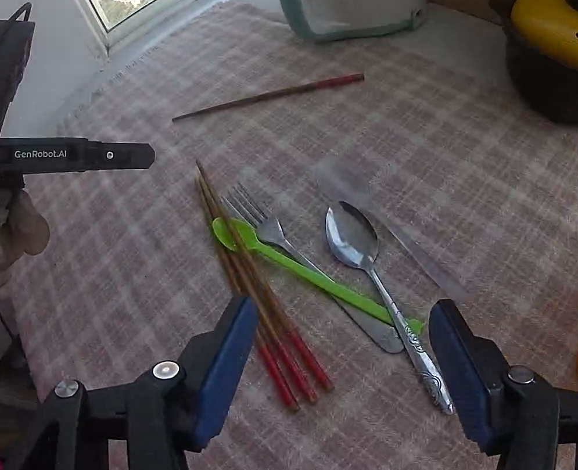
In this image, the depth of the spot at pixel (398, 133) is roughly 294 millimetres.
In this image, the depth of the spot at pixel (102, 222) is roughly 342 millimetres.
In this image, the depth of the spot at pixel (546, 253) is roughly 208 millimetres.
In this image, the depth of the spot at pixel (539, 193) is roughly 229 millimetres.
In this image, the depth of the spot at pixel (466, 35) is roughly 348 millimetres.
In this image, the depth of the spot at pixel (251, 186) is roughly 308 millimetres.
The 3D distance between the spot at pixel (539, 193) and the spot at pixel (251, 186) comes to 242 millimetres.
